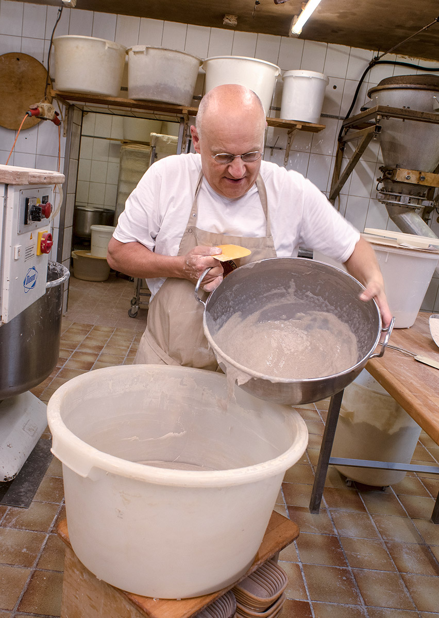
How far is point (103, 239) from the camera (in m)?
5.39
